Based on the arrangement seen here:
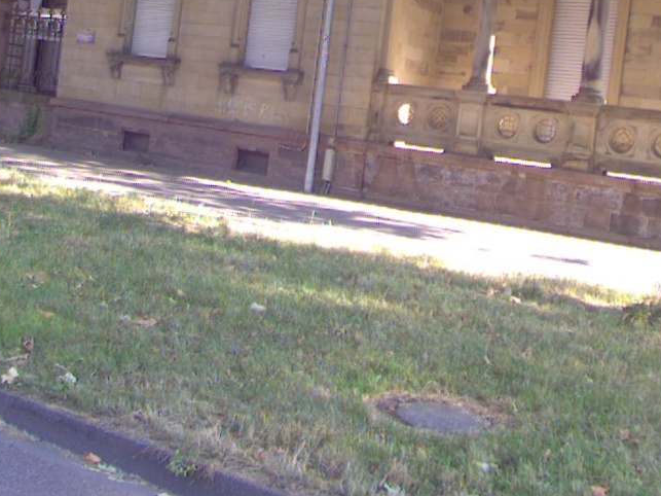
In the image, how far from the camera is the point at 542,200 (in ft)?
45.6

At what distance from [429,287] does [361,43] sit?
25.8ft

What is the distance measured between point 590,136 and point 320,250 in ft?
18.2

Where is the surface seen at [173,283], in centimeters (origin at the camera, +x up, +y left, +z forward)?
(-23, 111, 729)

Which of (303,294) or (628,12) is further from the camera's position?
(628,12)

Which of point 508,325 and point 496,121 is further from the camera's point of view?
point 496,121

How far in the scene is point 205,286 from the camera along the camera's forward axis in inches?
286

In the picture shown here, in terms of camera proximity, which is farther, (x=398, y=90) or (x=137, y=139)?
(x=137, y=139)

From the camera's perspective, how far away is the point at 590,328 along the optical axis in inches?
291

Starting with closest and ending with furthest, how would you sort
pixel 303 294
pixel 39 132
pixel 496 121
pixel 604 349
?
pixel 604 349
pixel 303 294
pixel 496 121
pixel 39 132

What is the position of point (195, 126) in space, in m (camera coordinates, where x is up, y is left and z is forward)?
(1.98, 2.27, 17.07)

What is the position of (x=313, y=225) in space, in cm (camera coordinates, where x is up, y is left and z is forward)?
(26, 20, 1173)

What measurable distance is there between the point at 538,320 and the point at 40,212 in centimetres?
521

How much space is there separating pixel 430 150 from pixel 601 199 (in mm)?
3396

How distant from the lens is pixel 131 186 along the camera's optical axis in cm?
1387

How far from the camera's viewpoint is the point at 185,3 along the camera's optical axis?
1721 cm

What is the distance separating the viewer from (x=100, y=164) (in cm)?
1725

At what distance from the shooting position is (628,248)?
1287cm

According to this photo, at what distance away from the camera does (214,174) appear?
1694 cm

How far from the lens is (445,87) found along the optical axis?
55.1 feet

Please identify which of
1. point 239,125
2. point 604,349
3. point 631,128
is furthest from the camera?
point 239,125

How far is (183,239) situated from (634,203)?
6588 millimetres

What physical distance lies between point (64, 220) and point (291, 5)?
7.53 m
